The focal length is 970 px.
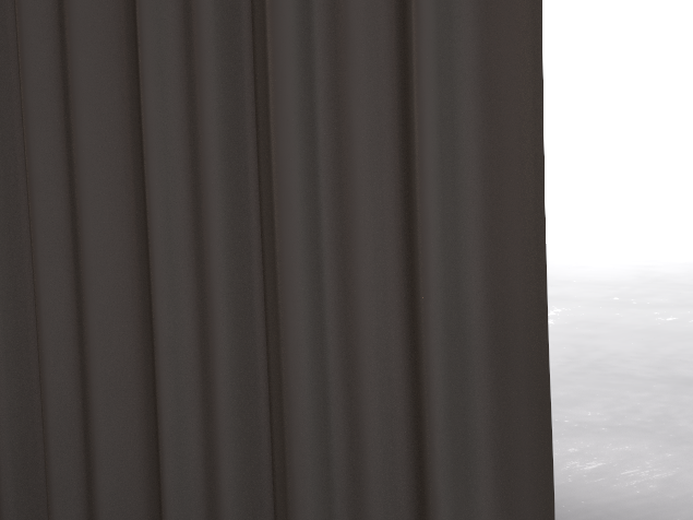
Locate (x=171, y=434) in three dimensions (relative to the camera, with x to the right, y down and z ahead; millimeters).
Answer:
(-135, 135, 768)

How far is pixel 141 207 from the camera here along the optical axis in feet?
2.51

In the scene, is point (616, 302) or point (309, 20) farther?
point (616, 302)

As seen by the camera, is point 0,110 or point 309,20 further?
point 0,110

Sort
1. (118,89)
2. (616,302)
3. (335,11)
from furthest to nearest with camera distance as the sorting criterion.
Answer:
(616,302) → (118,89) → (335,11)

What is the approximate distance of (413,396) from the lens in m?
0.70

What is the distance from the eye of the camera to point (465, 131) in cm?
64

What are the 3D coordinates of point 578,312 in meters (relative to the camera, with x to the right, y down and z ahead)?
(1.20, 0.27, 4.92)

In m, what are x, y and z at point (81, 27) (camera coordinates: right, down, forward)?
(-0.20, -0.18, 0.75)

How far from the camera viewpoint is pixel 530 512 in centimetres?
66

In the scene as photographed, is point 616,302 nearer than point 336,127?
No

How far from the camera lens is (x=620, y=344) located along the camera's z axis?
4.24 meters

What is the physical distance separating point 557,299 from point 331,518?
15.4 ft

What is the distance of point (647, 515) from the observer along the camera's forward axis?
2461 mm

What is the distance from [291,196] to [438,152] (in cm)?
12

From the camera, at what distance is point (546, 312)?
2.01 feet

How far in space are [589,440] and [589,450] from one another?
0.29 ft

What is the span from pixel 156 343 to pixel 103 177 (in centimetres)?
14

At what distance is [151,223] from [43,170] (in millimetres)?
107

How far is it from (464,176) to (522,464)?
0.20 m

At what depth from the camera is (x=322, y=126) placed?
689 millimetres

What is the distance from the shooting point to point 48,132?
776mm

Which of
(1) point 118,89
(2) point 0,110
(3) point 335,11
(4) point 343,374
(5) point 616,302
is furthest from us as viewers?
(5) point 616,302
